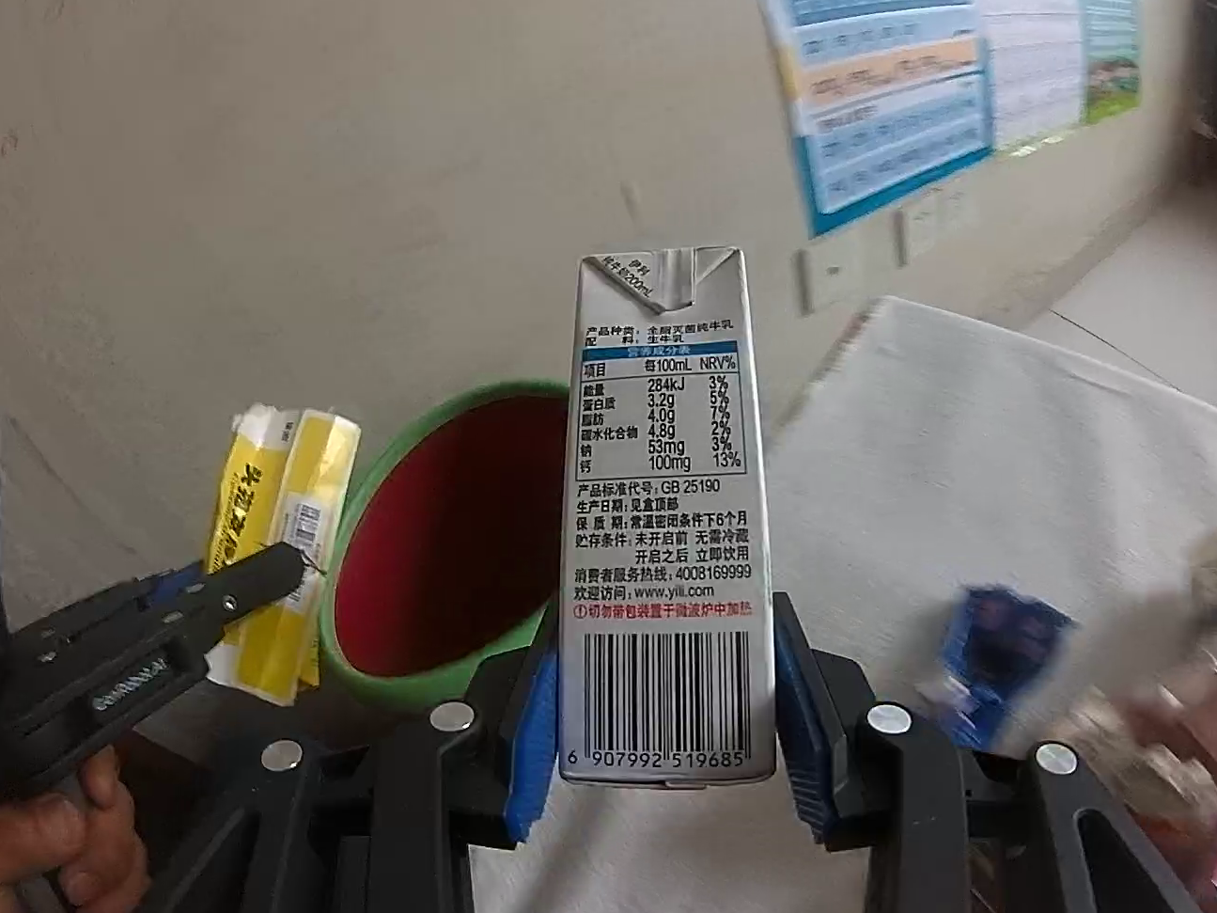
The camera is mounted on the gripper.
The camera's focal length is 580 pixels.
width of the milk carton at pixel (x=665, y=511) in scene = 37 millimetres
